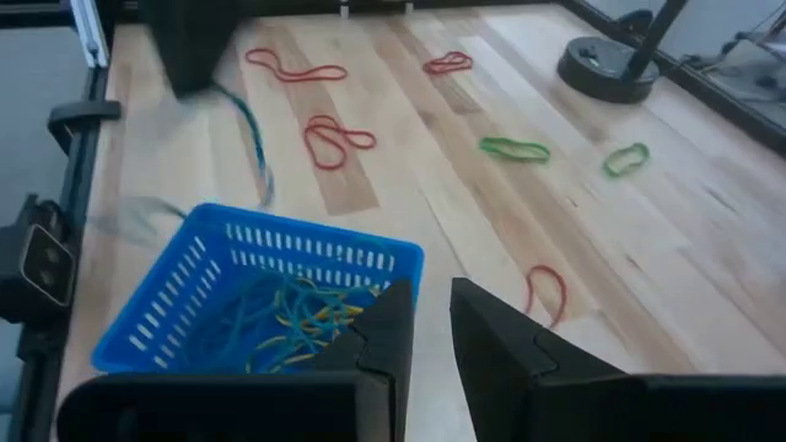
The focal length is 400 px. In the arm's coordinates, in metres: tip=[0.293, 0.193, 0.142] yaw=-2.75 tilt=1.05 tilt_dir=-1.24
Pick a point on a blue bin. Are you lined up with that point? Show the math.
Blue bin: pixel (233, 241)
Spot straight below the gripper: (382, 430)
Offset right in the image: about -0.108 m
Offset up in the image: about 0.111 m
Image right, in the arm's axes = (cos(yaw), sin(yaw)) = (cos(-2.75), sin(-2.75)) = (-0.924, -0.382)
Image up, in the arm's axes = (-sin(yaw), cos(yaw)) = (0.382, -0.924)
Move = offset right * image right + offset up * image up = -0.108 * (-0.924, -0.382) + 0.111 * (0.382, -0.924) = (0.142, -0.061) m
New position = tip + move = (0.293, 0.193) + (0.142, -0.061) = (0.435, 0.132) m
Distance to move = sqrt(0.142^2 + (-0.061)^2) = 0.155 m
Lined up (within 0.02 m)? 0.155 >= 0.02, so no
